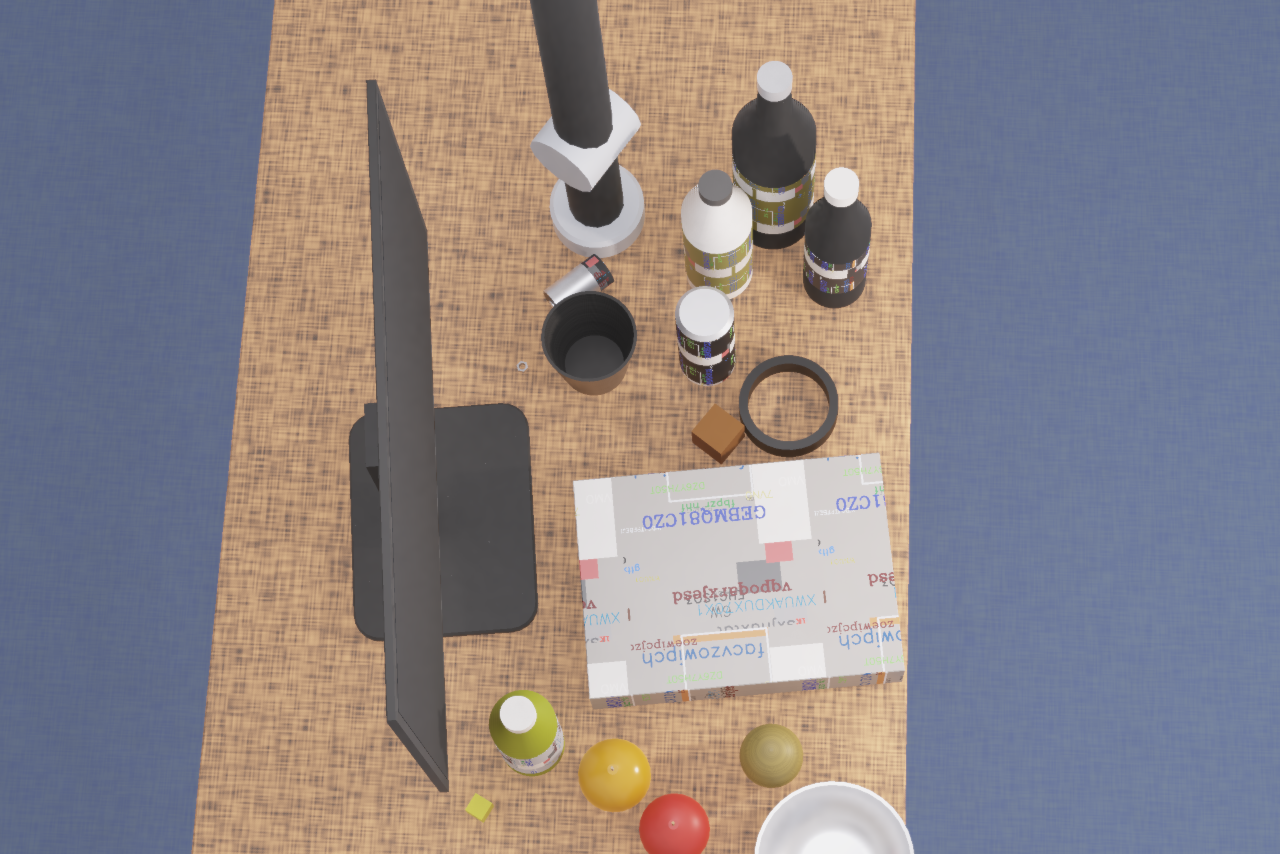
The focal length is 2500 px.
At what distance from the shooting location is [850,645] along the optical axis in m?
2.224

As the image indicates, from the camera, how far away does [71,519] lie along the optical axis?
3076 millimetres

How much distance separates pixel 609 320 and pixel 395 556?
1.591 feet

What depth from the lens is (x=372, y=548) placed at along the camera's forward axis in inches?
91.05

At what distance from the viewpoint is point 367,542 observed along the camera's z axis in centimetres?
231.5

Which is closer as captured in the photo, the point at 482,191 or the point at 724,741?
the point at 724,741

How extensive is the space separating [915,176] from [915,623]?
1.899 feet

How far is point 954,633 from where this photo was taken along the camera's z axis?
2982 millimetres

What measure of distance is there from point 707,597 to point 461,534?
9.54 inches

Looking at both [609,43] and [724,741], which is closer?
[724,741]

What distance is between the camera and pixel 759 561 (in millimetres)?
2251

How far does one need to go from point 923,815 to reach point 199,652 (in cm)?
88.8

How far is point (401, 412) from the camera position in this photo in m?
2.032

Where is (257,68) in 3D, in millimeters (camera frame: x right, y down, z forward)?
(-497, -466, 3250)

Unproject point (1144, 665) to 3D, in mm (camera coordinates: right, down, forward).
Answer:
(597, 282, 2959)

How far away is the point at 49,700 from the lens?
3009 mm

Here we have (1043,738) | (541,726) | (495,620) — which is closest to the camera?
(541,726)

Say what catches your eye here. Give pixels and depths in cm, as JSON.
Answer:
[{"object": "can", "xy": [705, 335], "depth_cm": 222.9}, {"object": "bottle", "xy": [837, 242], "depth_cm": 222.8}]
